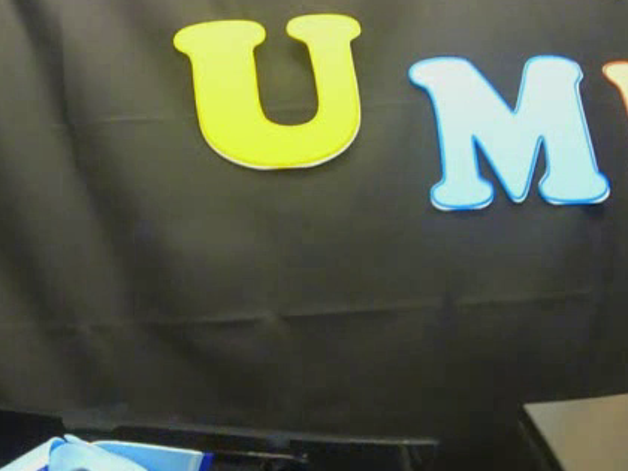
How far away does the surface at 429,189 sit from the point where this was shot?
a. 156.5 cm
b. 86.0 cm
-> b
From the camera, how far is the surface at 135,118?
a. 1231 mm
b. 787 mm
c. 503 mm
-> b
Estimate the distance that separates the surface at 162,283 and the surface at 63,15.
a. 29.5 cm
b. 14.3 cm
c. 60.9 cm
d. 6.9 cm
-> c
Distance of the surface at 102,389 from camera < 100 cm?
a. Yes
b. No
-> a
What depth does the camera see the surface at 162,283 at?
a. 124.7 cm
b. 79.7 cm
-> b
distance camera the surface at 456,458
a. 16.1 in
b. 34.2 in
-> b
